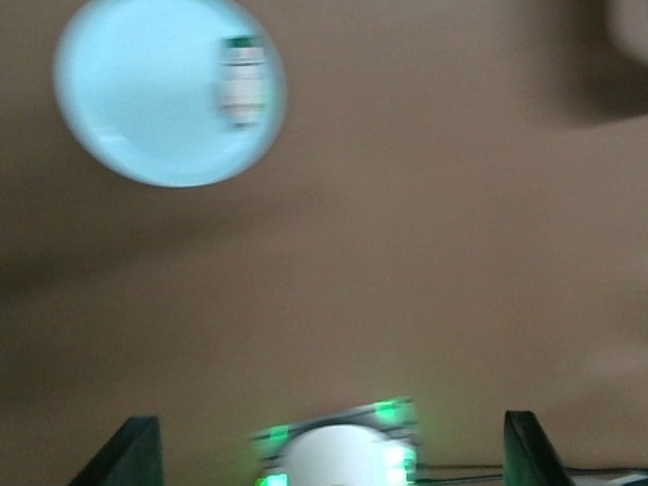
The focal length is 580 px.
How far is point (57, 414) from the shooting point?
711 millimetres

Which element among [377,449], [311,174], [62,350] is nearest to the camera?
[311,174]

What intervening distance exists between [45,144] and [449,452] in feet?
1.981

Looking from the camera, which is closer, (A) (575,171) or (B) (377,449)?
(A) (575,171)

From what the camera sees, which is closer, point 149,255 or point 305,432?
point 149,255

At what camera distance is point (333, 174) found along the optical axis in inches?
23.07

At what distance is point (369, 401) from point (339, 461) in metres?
0.077

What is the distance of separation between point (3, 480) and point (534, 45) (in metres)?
0.790

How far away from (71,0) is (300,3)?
7.68 inches

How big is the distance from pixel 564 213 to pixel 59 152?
51.8cm

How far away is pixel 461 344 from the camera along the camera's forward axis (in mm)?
693

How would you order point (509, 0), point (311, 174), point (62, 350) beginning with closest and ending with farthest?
point (509, 0), point (311, 174), point (62, 350)

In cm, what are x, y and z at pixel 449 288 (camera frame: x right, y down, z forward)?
(14.3, 5.2, 65.6)

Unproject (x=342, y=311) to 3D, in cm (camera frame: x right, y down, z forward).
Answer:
(2.2, 7.6, 66.3)

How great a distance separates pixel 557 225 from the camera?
62.4cm

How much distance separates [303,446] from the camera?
2.404ft

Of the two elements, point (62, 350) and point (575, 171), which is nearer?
point (575, 171)

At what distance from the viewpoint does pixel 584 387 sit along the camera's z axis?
73.5 cm

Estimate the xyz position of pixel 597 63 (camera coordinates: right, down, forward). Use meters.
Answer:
(0.270, -0.177, 0.542)

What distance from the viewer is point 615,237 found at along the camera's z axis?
0.634 metres

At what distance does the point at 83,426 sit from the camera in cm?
72.2

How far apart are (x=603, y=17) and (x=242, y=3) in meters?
0.339

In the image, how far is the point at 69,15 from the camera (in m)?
0.507
